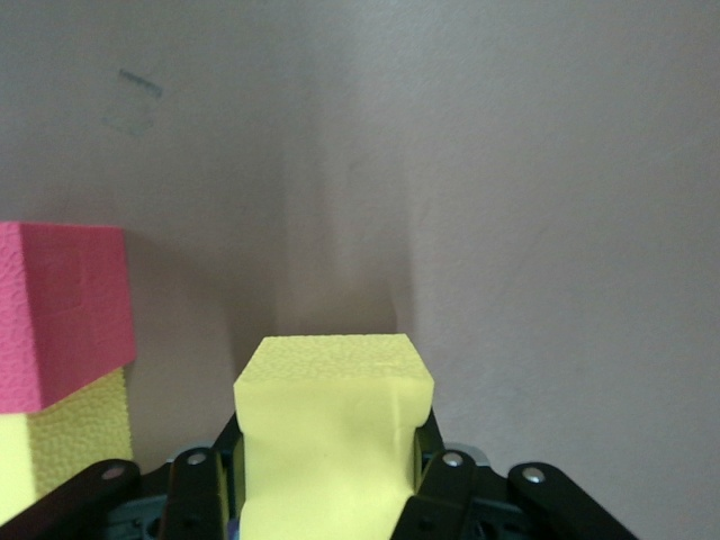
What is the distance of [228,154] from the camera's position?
0.621ft

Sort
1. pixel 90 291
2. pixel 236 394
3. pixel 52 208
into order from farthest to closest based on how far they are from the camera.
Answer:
pixel 52 208
pixel 90 291
pixel 236 394

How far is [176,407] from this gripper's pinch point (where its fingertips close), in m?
0.08

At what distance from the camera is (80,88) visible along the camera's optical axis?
18.5cm

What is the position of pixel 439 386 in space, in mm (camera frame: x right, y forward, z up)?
(35, 200, -51)

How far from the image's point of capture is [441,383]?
200 mm

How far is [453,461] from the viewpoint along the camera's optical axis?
0.12 meters

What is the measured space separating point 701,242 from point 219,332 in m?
0.22

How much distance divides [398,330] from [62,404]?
132 mm

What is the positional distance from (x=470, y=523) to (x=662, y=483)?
173 mm

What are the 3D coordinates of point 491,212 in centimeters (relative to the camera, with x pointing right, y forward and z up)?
(5.7, 19.5, 2.8)

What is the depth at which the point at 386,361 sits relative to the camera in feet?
0.48

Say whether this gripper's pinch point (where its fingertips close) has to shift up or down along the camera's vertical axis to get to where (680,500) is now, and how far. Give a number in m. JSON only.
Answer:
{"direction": "down", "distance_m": 0.046}

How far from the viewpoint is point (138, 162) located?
0.19 metres

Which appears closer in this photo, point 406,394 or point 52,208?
point 406,394

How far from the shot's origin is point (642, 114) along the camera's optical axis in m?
0.19

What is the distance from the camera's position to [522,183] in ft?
0.64

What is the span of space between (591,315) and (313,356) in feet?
0.43

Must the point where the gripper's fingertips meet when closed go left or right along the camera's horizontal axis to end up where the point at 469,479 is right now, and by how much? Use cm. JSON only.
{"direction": "right", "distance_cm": 3.7}

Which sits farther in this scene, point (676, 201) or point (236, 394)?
point (676, 201)

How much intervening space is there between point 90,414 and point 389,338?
0.12 meters

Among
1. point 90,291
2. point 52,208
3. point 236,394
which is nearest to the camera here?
point 236,394

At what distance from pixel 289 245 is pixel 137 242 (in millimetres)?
67

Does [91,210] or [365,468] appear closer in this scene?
[365,468]

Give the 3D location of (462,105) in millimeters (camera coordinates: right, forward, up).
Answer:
(44, 191, 75)

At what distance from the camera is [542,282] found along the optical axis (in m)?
0.20

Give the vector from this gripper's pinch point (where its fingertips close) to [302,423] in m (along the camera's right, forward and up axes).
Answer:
(-0.008, -0.033, 0.017)
